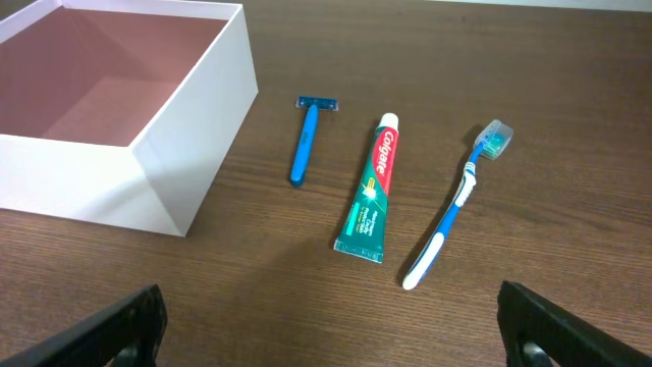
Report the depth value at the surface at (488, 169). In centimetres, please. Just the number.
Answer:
28.8
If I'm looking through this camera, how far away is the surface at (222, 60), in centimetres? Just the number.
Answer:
27.0
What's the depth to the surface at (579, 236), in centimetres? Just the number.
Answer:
24.4
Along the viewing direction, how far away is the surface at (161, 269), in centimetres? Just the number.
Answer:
23.1
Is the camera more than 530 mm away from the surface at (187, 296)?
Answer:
no
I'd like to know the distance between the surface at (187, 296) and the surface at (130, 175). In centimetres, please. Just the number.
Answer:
8.6
